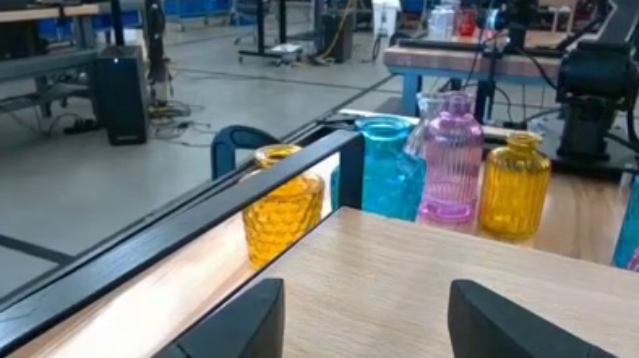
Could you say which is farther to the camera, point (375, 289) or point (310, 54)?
point (310, 54)

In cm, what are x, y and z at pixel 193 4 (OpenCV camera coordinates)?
(-157.3, -218.5, 674.0)

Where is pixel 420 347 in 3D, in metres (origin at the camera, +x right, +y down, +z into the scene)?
(0.027, 0.045, 0.136)

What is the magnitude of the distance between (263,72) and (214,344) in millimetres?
6010

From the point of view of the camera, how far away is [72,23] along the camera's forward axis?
371.9 cm

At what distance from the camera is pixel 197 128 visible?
3941 millimetres

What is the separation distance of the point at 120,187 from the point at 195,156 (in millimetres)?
612

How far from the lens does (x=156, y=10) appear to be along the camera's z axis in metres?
4.92

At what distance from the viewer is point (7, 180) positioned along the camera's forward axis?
2.97 m

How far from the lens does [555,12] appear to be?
194.5 cm

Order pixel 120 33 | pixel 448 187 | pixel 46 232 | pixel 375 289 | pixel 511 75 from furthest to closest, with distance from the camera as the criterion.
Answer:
pixel 120 33, pixel 46 232, pixel 511 75, pixel 448 187, pixel 375 289

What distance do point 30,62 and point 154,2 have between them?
1789 millimetres

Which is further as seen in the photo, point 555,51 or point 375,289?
point 555,51

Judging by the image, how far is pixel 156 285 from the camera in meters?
0.43

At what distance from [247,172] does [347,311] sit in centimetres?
51.0

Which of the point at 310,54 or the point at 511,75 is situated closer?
the point at 511,75

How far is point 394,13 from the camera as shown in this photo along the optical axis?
663.6 centimetres

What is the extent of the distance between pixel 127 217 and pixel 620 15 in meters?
2.35

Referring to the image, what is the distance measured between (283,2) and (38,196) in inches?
172.67

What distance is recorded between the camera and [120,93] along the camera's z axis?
3534 mm

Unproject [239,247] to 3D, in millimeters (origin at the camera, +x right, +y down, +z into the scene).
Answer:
(-75, 65, 492)

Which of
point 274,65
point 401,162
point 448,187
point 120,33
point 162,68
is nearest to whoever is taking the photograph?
point 401,162

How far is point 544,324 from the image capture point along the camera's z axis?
8.1 centimetres
